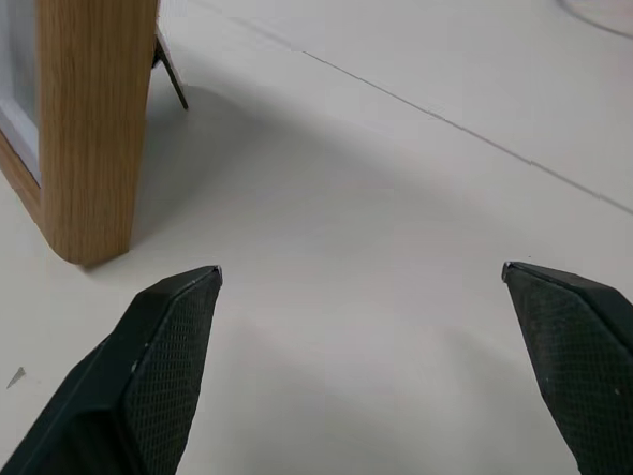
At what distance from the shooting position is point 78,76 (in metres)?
0.12

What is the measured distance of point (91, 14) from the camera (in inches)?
4.34

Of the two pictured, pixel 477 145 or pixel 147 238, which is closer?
pixel 147 238

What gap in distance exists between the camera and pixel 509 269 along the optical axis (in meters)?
0.10

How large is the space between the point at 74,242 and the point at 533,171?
0.22 metres

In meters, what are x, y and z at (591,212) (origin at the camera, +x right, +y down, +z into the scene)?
(0.135, -0.012, 0.204)

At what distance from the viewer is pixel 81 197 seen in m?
0.14

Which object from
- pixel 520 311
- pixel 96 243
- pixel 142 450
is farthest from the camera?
pixel 96 243

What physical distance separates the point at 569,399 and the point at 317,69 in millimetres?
241

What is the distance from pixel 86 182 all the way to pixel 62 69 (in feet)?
0.12

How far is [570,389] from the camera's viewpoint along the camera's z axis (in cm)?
7.4

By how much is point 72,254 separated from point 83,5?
8.5 cm

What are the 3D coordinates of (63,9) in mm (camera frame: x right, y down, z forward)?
(-65, -59, 108)

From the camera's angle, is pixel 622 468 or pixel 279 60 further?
pixel 279 60

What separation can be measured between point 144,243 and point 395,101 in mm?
166

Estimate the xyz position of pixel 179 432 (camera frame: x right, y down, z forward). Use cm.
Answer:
(-2.4, 3.5, 7.5)

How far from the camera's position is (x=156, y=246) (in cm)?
16.6

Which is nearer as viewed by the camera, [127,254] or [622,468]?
[622,468]

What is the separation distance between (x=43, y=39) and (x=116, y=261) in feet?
0.26

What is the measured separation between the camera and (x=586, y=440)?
0.227 ft

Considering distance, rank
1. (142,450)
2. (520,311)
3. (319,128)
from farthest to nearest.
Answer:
(319,128) > (520,311) > (142,450)

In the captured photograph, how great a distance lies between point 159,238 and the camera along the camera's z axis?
0.550 ft

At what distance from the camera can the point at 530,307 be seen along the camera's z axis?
0.295 ft
